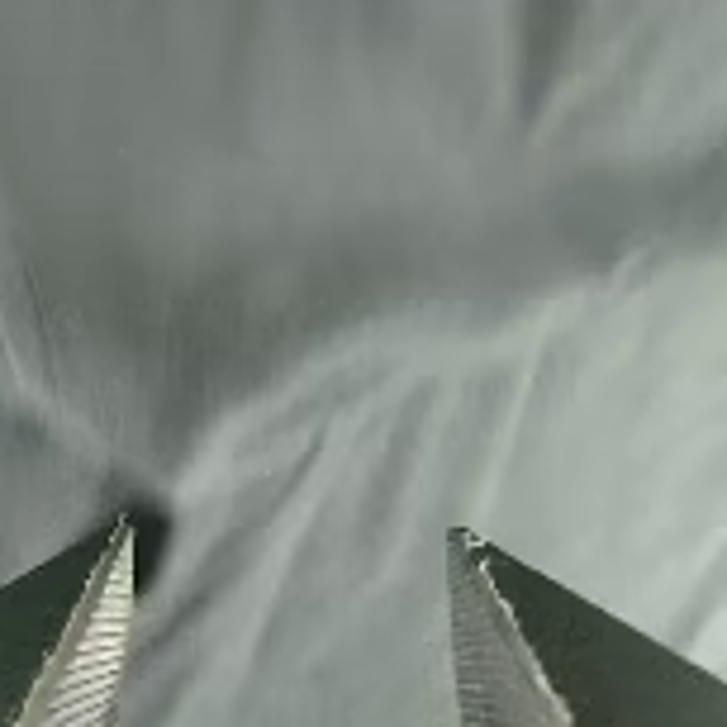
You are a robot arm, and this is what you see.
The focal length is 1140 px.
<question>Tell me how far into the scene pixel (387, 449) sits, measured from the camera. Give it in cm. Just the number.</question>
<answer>25.9</answer>
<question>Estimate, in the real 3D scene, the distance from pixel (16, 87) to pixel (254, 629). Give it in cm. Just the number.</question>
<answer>15.0</answer>
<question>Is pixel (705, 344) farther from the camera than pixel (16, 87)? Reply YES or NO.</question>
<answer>YES.</answer>
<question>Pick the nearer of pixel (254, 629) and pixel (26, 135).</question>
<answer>pixel (26, 135)</answer>
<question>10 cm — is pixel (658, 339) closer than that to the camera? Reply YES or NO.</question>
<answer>NO.</answer>
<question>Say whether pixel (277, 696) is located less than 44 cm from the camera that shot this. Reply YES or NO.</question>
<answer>YES.</answer>
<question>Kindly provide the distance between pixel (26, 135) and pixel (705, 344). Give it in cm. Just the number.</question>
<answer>20.5</answer>
